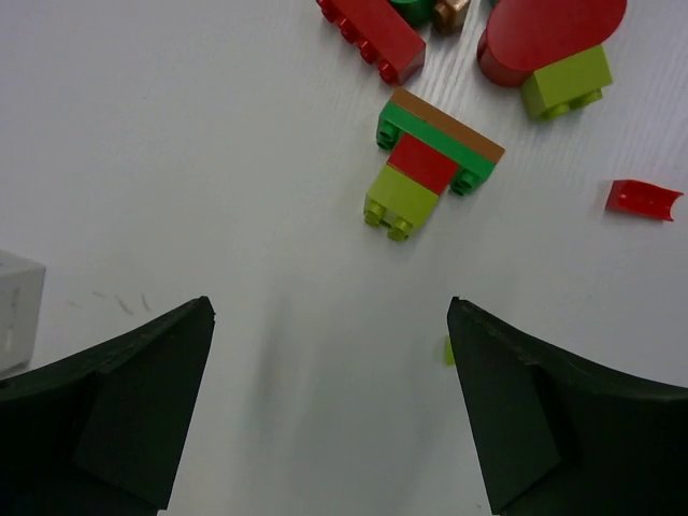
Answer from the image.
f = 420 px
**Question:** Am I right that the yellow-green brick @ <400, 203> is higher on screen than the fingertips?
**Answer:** Yes.

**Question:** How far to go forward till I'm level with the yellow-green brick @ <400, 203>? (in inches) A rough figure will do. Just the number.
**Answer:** 3

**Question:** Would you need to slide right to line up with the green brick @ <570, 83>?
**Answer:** Yes.

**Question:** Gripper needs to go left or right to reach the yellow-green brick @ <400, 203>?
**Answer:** right

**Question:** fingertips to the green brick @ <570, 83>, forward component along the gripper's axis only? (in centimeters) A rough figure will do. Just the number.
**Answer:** 11

